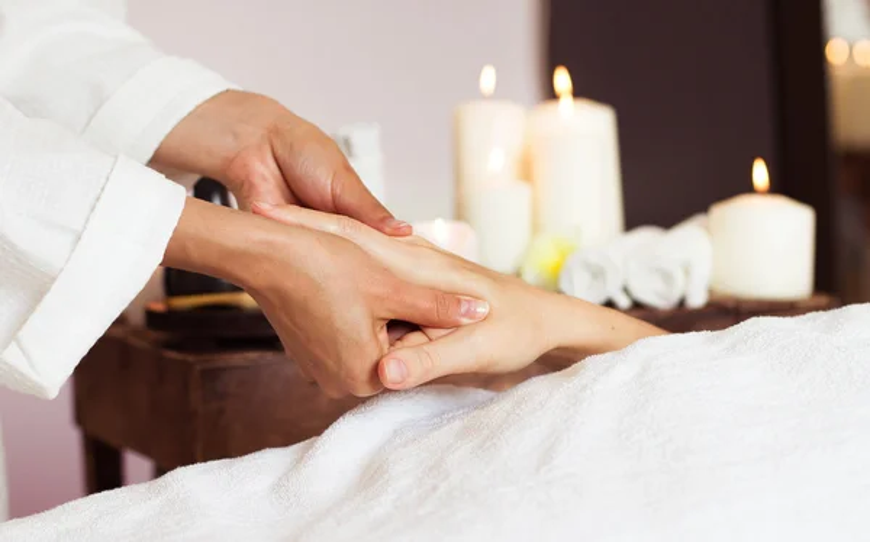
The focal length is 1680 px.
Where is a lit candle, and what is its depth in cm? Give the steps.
Pixel: (576, 167)
Edge pixels: (561, 67), (586, 247)
Size in the image = √((586 − 561)² + (247 − 67)²) = 182 px
Physical size ≈ 14.5 cm
Distance from the camera = focal length × physical size / size in the image = 1680 × 14.5 / 182 = 133.8 cm
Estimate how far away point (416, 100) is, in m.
1.766
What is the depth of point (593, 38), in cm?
178.4
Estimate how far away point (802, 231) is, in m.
1.347
